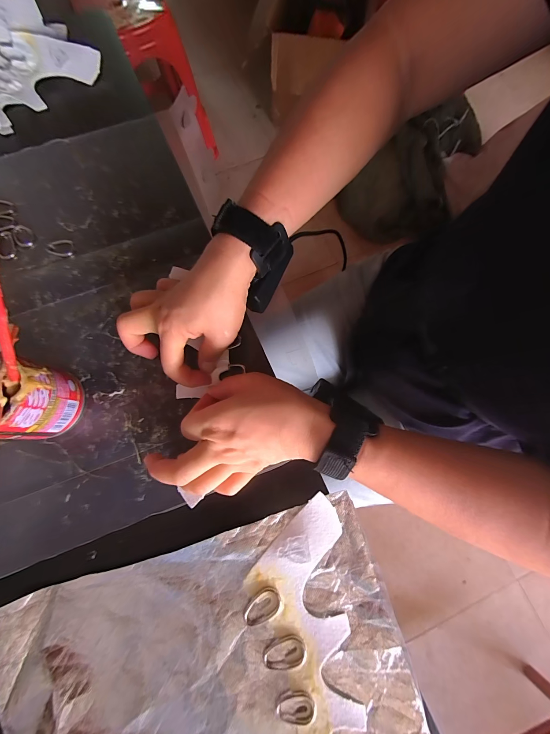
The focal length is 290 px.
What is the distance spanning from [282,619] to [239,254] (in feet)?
0.926

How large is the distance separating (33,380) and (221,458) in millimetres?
162

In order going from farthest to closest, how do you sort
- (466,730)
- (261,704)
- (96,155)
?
(466,730) → (96,155) → (261,704)

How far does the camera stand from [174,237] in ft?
1.018

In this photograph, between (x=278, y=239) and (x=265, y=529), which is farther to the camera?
(x=265, y=529)

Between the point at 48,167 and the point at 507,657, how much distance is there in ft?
4.994

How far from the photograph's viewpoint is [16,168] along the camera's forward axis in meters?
0.333

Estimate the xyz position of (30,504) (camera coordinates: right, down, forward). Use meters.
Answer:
(-0.211, 0.119, 0.247)

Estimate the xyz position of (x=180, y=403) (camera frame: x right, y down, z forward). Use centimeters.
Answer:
(-8.9, 3.4, 26.8)

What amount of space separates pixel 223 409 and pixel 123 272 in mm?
195

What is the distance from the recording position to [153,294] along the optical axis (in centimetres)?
25.1

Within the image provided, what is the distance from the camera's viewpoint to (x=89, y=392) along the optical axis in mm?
273

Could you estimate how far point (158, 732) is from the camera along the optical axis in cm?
21.2

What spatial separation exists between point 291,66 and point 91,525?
1533 millimetres

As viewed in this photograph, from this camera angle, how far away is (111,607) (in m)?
0.231

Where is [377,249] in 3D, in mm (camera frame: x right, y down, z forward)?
(414, -475, 1157)

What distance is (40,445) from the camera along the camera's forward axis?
260 mm

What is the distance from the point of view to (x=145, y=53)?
91.2 cm

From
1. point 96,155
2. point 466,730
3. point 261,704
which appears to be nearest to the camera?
point 261,704

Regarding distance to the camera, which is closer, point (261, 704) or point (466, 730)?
point (261, 704)

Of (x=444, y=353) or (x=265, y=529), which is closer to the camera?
(x=265, y=529)

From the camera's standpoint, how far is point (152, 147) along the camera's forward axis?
343 millimetres

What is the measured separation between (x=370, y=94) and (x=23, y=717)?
0.507 meters
